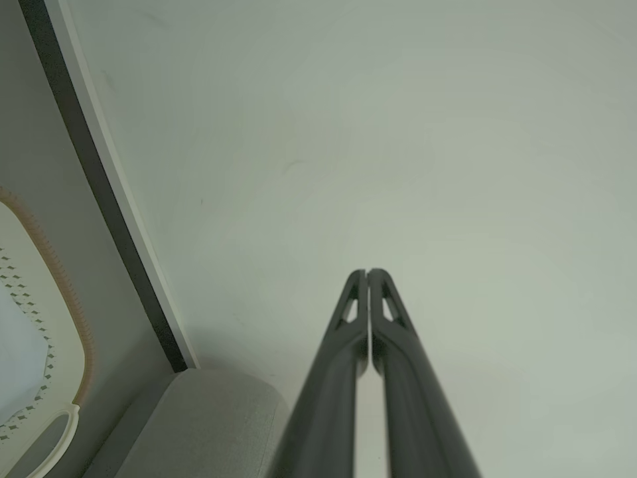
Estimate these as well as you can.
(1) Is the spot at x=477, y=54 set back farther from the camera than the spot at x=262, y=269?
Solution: No
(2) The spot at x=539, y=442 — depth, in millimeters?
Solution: 860
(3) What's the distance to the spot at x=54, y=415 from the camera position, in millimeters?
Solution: 405
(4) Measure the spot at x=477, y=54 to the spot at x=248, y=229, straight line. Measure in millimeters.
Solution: 478
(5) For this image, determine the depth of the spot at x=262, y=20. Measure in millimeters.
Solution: 466
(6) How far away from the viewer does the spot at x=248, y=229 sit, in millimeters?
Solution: 640
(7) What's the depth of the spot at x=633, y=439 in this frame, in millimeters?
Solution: 790
